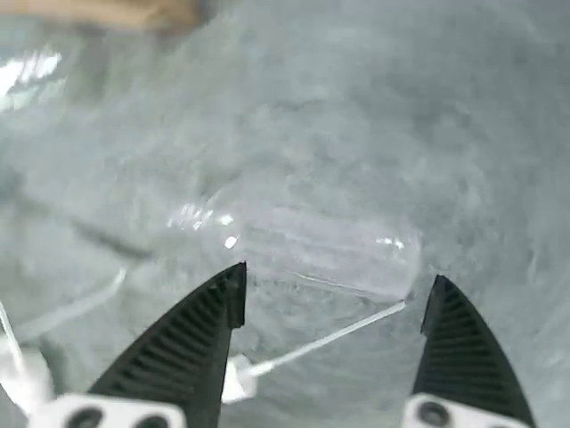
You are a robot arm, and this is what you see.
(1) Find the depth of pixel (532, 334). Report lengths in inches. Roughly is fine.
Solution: 9 in
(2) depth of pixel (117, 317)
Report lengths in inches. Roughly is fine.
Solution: 9 in
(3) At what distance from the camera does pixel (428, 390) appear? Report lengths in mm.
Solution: 82 mm
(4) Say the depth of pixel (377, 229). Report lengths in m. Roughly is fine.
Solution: 0.21 m
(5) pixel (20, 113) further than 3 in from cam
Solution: yep
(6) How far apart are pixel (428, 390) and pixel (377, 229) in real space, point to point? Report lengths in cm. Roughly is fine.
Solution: 13 cm
